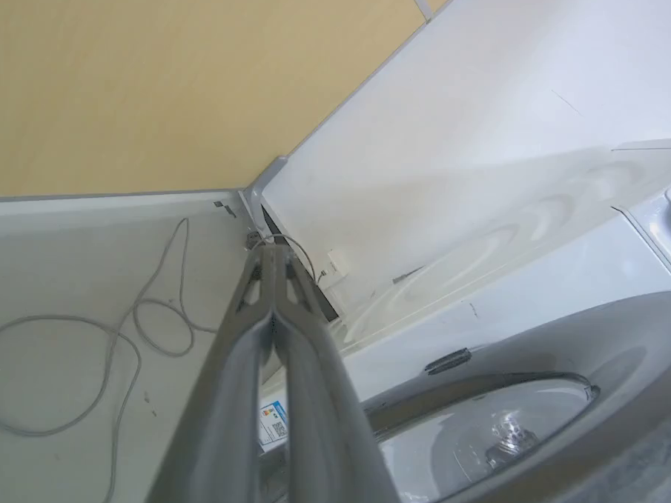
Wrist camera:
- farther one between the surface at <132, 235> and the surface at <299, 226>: the surface at <299, 226>
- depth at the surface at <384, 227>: 113.5 cm
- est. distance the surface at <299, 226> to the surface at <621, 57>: 92.0 cm
